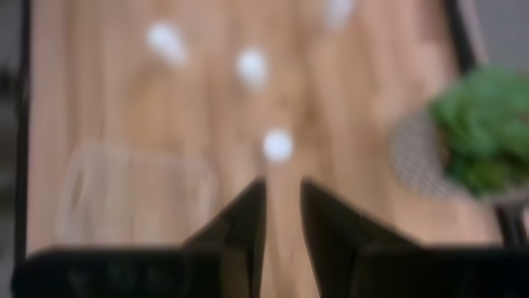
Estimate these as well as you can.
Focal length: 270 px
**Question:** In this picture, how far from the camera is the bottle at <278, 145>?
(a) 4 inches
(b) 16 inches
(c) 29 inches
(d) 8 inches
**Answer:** (b) 16 inches

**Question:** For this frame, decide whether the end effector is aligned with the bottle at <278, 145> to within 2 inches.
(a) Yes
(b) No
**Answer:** (b) No

